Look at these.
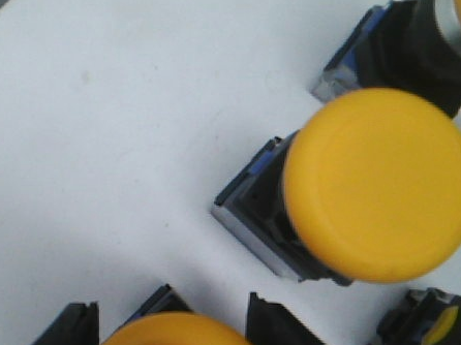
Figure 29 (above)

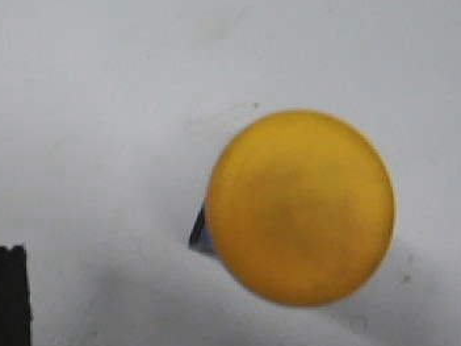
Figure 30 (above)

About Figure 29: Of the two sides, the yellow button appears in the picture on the right.
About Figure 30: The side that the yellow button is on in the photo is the right.
